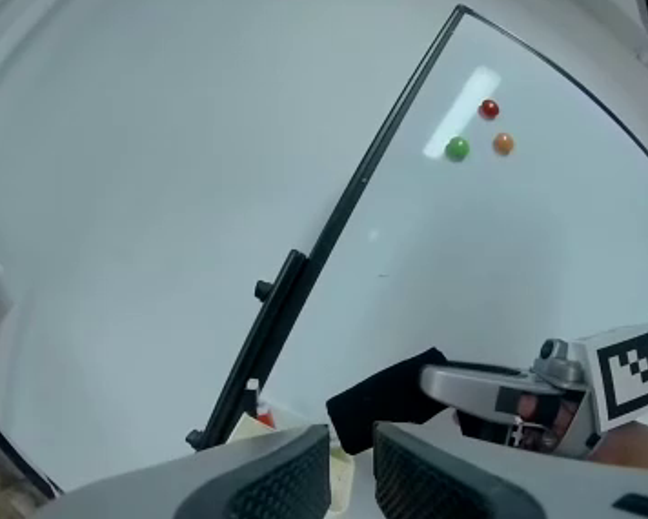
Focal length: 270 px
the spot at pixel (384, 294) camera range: 12.2 inches
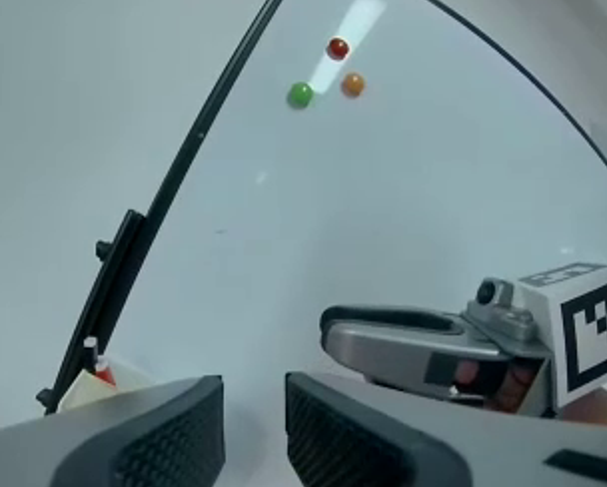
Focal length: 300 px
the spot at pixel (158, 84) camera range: 12.6 inches
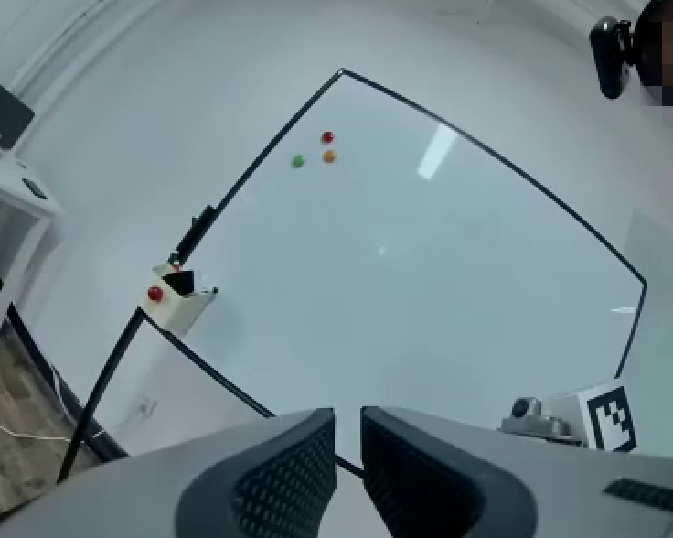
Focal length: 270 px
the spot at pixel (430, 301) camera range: 23.8 inches
